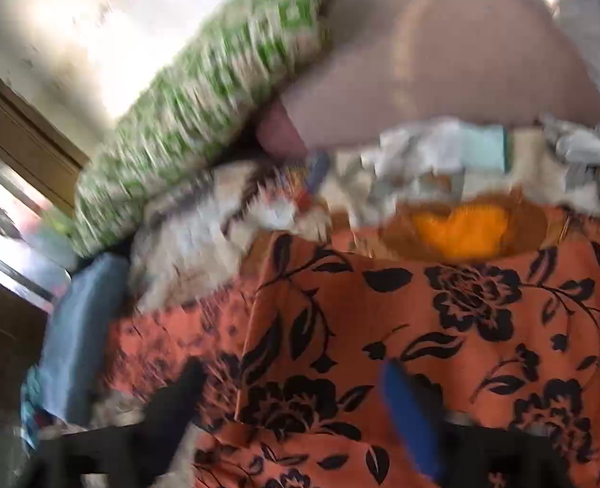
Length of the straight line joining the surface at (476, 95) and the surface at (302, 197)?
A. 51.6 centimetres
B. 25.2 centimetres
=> B. 25.2 centimetres
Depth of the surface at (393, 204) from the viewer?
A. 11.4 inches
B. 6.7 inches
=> A. 11.4 inches
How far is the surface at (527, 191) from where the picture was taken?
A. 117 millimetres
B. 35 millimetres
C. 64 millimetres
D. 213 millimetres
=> D. 213 millimetres
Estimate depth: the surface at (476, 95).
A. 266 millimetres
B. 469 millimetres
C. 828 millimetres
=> A. 266 millimetres
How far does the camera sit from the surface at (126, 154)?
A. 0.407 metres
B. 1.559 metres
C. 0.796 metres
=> A. 0.407 metres
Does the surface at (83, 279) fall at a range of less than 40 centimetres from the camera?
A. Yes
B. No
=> B. No
